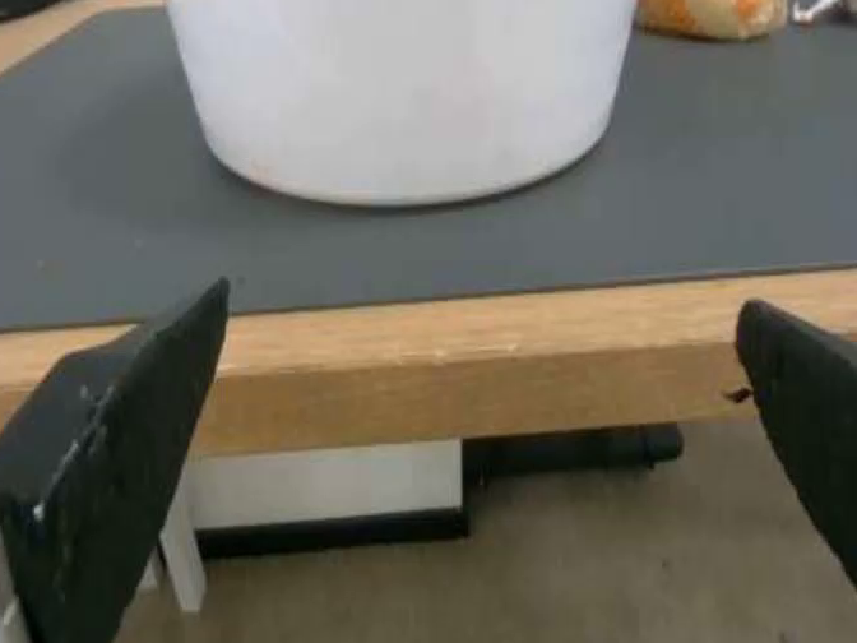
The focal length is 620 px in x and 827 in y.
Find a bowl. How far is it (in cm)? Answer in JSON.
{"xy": [394, 19], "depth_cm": 19.7}
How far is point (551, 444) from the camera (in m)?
1.304
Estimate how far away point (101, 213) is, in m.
0.246
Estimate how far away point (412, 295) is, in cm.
19.4
